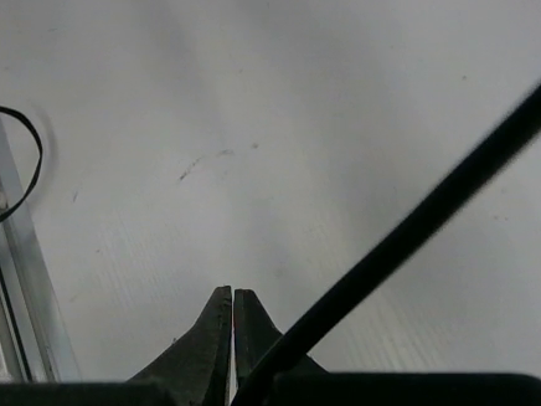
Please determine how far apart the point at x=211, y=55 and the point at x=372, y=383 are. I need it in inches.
That's roughly 14.2 inches.
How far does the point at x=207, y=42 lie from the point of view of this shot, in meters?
Its depth is about 0.373 meters.
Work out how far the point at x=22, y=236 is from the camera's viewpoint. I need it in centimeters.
33.7 centimeters or so.
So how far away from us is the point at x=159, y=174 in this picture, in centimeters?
About 34.4 centimeters from the camera.
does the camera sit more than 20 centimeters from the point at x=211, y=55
Yes
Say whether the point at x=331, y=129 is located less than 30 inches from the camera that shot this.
Yes
